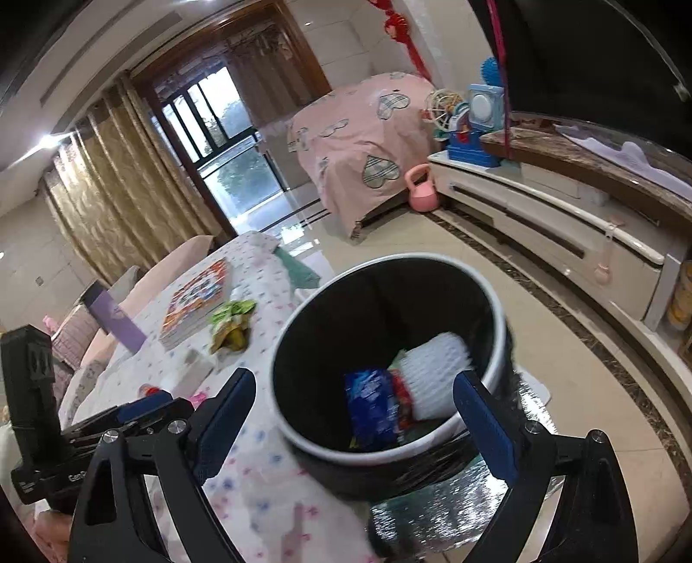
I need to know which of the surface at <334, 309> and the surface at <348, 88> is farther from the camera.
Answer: The surface at <348, 88>.
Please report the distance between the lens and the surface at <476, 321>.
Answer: 0.7 ft.
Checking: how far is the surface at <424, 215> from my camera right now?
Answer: 4.5 ft.
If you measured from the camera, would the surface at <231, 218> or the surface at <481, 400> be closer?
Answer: The surface at <481, 400>.
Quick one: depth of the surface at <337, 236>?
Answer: 5.3 ft.
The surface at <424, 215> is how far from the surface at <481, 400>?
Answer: 4.7 ft.
